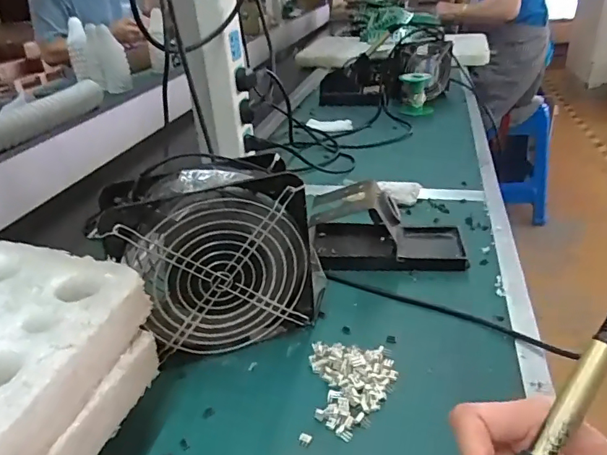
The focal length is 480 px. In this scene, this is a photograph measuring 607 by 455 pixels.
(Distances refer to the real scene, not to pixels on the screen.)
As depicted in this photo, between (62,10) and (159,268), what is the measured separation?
1.896 m

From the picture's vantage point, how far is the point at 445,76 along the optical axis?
3.594ft

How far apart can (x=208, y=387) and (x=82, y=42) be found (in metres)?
1.344

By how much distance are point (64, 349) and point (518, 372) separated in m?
0.312

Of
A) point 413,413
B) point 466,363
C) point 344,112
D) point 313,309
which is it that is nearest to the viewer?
point 413,413

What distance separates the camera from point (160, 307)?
37.1 cm

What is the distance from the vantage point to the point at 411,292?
45.5cm

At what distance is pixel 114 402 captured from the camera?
10.90 inches

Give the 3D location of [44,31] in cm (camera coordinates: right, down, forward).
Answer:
(-99.3, -75.2, 184.2)

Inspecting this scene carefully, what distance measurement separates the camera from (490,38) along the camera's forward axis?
167.6cm

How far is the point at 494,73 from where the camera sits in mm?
1727

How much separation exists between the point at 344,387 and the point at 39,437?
0.203m

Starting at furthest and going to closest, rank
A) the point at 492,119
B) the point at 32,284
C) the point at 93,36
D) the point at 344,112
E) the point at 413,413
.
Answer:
1. the point at 492,119
2. the point at 93,36
3. the point at 344,112
4. the point at 413,413
5. the point at 32,284

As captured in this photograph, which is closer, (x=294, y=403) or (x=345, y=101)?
(x=294, y=403)

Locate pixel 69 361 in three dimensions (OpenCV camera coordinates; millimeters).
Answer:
(-121, 69, 249)

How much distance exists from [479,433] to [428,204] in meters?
0.414

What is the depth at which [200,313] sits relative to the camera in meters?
0.380

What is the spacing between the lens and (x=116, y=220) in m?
0.329

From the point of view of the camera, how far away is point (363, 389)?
35.5cm

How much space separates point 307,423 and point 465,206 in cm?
37.0

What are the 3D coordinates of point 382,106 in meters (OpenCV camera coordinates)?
(0.166, -0.258, 1.017)

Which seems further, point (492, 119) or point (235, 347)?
point (492, 119)

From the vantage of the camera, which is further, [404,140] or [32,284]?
[404,140]
